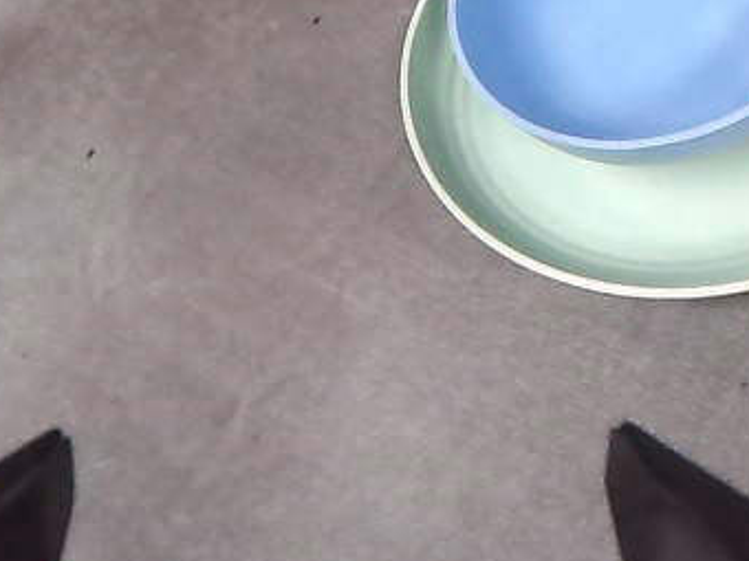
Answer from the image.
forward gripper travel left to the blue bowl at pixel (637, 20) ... 282 millimetres
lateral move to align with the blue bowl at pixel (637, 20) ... right by 115 millimetres
